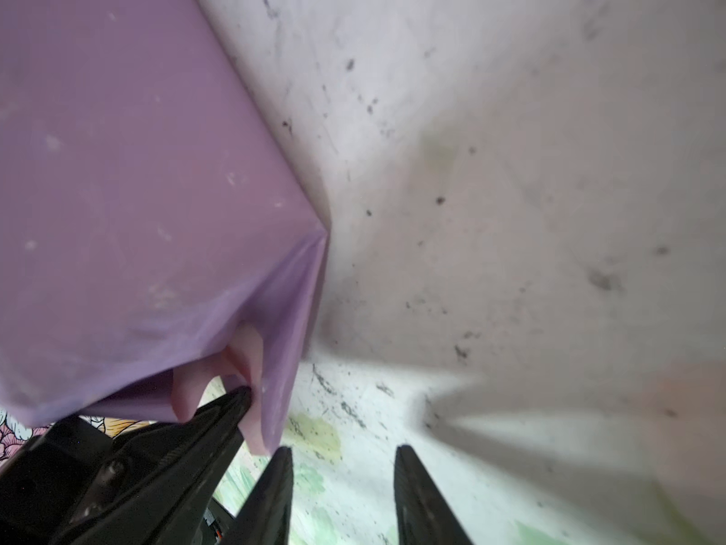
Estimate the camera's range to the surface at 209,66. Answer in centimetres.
8.5 cm or so.
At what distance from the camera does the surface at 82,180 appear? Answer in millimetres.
65 mm, roughly.
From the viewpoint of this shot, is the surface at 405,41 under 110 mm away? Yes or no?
yes
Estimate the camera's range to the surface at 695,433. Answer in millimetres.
Somewhere near 58 mm.
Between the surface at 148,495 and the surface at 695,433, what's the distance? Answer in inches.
About 6.2 in, straight-line.
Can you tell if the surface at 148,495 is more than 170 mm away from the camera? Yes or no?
no
